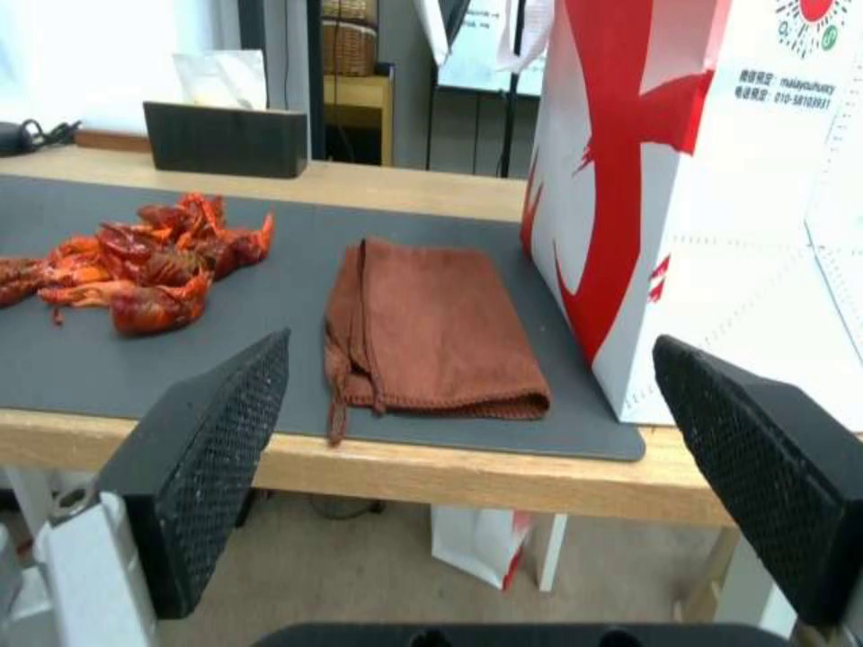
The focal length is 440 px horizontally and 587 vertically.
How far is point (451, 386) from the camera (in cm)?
30.4
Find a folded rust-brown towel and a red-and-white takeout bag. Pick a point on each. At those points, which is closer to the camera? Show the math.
Folded rust-brown towel: pixel (428, 327), depth ≈ 35.9 cm
Red-and-white takeout bag: pixel (711, 198), depth ≈ 24.9 cm
Depths: 24.9 < 35.9
Closer to the camera: red-and-white takeout bag
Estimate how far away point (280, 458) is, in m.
0.263
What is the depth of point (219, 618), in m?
0.951
